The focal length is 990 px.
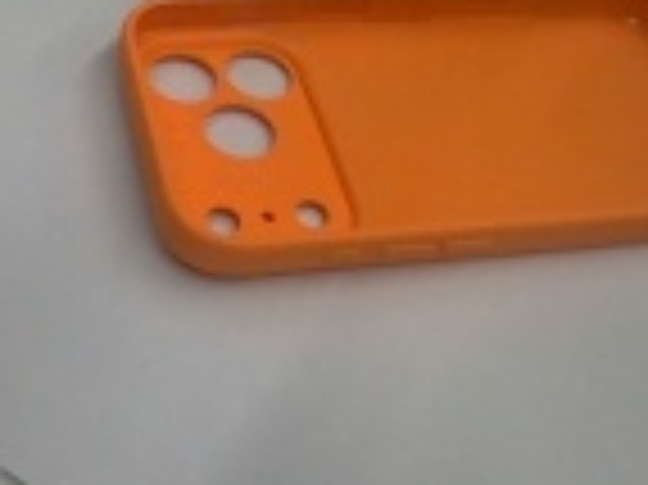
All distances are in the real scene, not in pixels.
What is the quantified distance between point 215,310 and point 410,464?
48mm

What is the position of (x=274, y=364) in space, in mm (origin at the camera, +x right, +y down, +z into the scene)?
(-11, 24, 197)

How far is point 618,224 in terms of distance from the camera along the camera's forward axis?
0.236 m

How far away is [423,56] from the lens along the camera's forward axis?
0.857ft

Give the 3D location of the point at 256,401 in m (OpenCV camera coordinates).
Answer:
(-0.014, 0.031, 0.191)

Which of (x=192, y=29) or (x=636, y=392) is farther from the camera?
(x=192, y=29)

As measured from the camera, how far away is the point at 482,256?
228 millimetres

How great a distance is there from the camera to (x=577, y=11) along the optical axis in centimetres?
28.5

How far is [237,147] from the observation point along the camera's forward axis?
0.229 metres

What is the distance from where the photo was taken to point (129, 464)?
0.176m

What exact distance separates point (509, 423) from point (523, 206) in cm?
5.7

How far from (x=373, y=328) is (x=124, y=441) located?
0.058 meters

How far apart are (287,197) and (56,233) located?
5.2 centimetres

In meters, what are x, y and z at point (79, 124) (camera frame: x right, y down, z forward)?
(-0.056, -0.027, 0.221)

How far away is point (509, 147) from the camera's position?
250 millimetres

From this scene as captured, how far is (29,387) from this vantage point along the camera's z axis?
179 mm

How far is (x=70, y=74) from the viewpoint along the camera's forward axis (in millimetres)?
230

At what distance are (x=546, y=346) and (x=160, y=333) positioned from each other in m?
0.081

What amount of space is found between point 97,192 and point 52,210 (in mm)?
11
